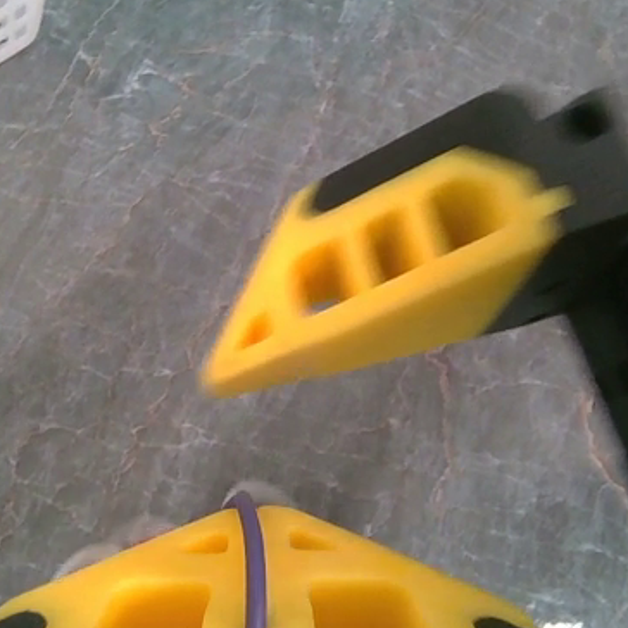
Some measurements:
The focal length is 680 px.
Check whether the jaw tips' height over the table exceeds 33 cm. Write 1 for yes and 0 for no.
0

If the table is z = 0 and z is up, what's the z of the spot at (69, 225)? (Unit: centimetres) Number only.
0.0

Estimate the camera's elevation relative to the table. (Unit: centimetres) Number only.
24.9

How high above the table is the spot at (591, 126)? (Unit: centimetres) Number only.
17.8

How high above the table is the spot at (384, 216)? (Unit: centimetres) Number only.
16.2

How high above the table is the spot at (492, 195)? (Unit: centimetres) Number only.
17.2

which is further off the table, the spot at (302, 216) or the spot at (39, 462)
spot at (302, 216)

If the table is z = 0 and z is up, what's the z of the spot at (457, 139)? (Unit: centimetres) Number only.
17.2

